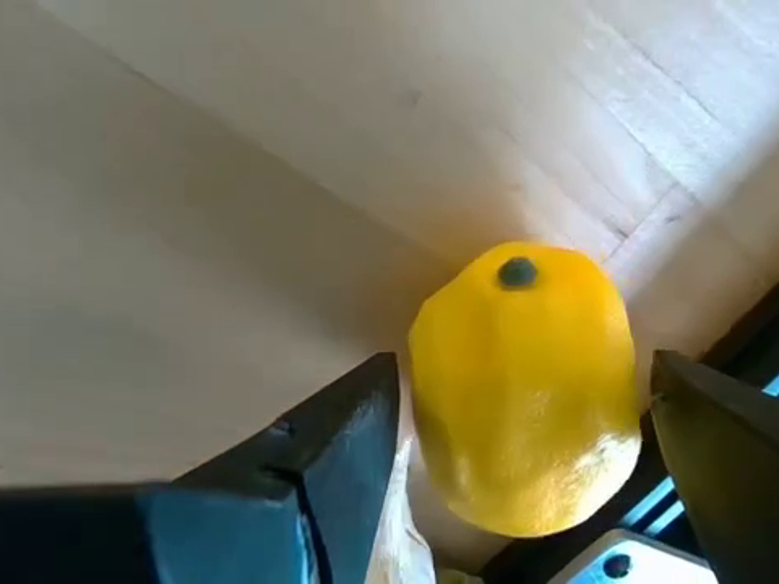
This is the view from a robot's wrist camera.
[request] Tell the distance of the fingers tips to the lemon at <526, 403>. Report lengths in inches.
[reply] It's 0.6 in.
